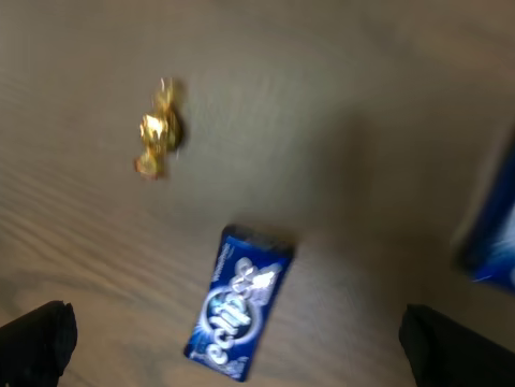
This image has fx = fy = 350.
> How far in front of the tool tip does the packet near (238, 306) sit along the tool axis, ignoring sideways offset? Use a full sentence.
The packet near (238, 306) lies ahead of the gripper tips, along the gripper axis, by 2.4 inches.
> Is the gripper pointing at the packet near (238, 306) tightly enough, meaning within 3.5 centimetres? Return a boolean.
False
